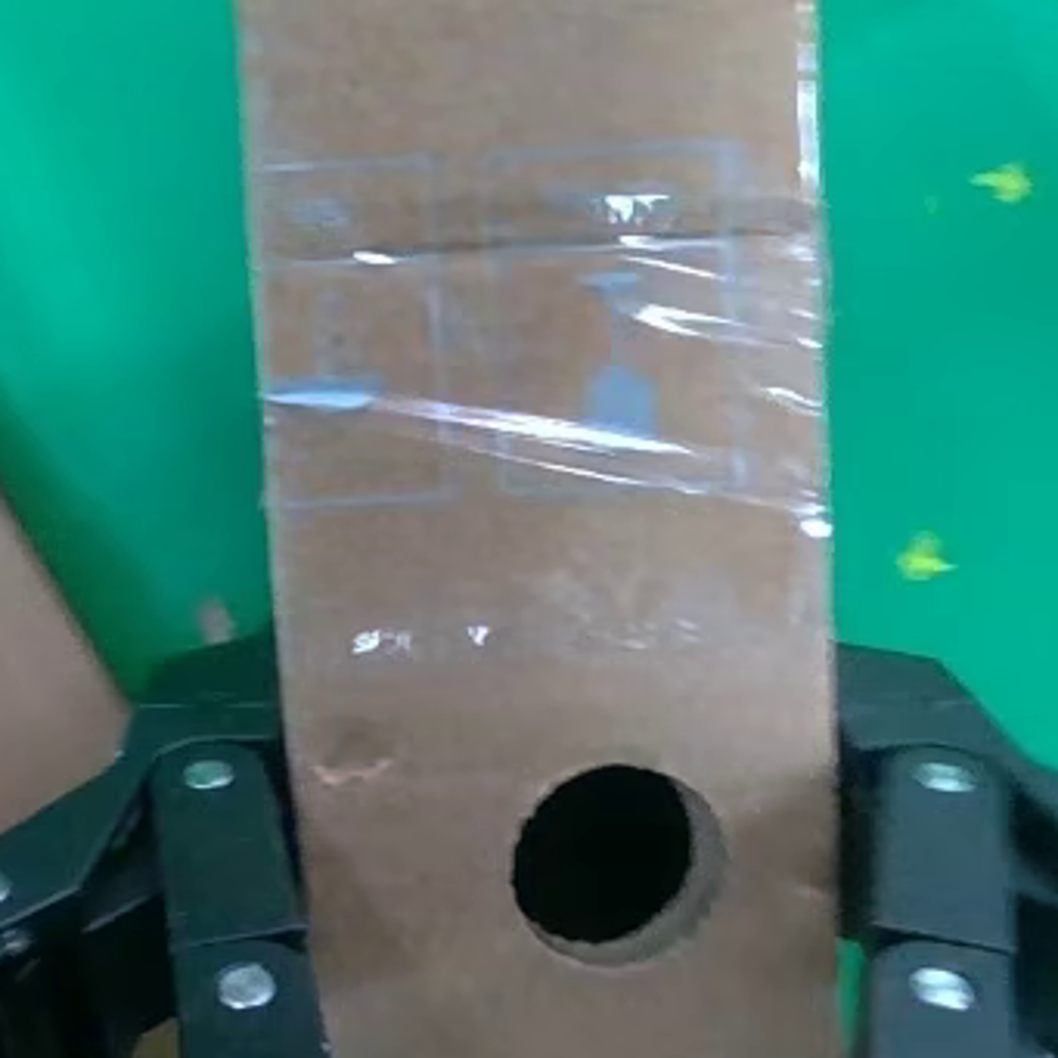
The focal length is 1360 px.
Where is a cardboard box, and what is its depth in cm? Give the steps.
Pixel: (532, 169)
Endpoints: (275, 553), (827, 535)
Apparent size = √((827 − 275)² + (553 − 535)²) = 552 px
True size ≈ 5.1 cm
Depth = focal length × true size ÷ apparent size = 1360 × 5.1 ÷ 552 = 12.6 cm
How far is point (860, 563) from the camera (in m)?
0.38
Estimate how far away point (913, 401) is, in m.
0.37
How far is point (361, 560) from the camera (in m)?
0.12
